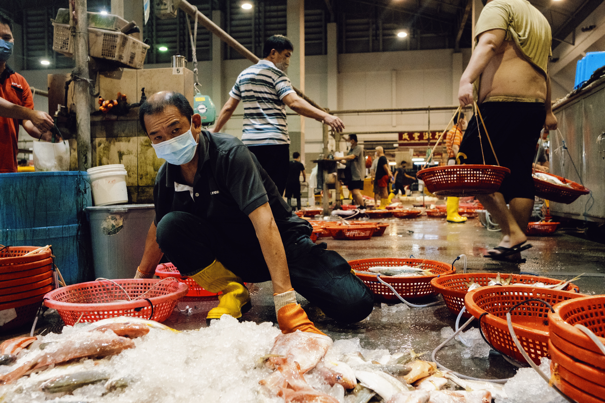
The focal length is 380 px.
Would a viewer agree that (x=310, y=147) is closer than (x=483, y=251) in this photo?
No

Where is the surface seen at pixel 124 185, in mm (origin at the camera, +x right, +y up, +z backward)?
(-1493, 138, -3217)

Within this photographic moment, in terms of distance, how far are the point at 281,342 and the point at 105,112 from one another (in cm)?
345

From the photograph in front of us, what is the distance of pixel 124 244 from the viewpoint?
110 inches

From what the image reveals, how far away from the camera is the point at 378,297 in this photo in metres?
2.33

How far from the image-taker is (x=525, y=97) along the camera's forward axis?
2.92 m

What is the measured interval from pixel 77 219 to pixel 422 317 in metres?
2.40

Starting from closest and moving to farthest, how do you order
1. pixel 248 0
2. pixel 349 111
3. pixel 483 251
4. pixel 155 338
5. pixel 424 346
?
pixel 155 338 < pixel 424 346 < pixel 483 251 < pixel 349 111 < pixel 248 0

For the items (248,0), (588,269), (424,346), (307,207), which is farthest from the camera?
(248,0)

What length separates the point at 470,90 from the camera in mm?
2844

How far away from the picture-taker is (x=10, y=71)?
342 centimetres

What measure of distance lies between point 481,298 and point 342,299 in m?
0.61

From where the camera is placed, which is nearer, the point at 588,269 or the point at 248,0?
the point at 588,269

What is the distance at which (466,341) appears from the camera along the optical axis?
161cm

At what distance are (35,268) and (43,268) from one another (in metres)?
0.06

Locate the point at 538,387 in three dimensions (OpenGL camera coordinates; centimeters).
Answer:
(65, -51, -105)

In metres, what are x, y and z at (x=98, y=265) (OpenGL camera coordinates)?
(-1.48, -0.47, -2.79)

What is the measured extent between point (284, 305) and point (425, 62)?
20246mm

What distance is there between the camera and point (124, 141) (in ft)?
12.9

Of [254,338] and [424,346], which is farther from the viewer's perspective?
[424,346]

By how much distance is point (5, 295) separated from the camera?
180 centimetres

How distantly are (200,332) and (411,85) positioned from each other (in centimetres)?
1999

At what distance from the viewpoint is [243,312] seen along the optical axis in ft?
6.90
